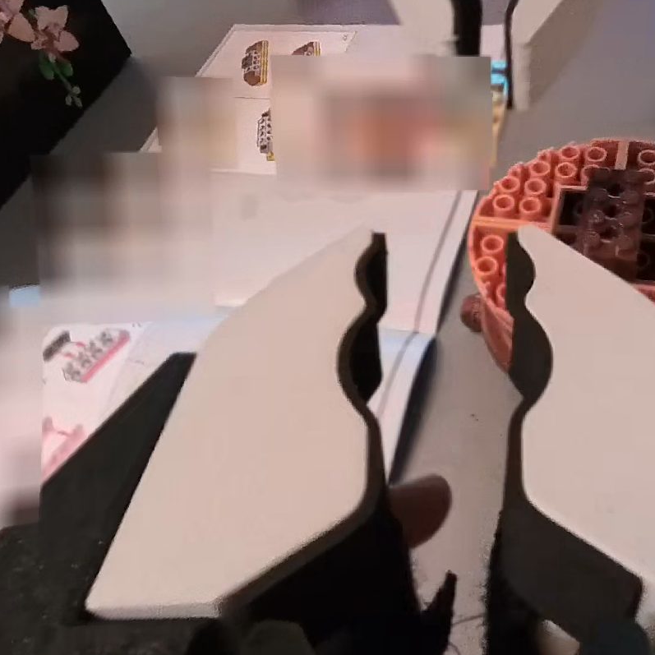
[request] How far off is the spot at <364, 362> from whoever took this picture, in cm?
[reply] 10.3 centimetres
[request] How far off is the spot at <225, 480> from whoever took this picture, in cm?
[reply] 8.1 centimetres
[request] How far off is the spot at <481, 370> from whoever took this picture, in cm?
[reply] 22.5 centimetres
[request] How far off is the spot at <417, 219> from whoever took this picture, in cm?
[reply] 27.1 centimetres
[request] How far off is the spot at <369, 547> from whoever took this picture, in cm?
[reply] 7.4 centimetres
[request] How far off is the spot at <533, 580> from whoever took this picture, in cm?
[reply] 7.2 centimetres
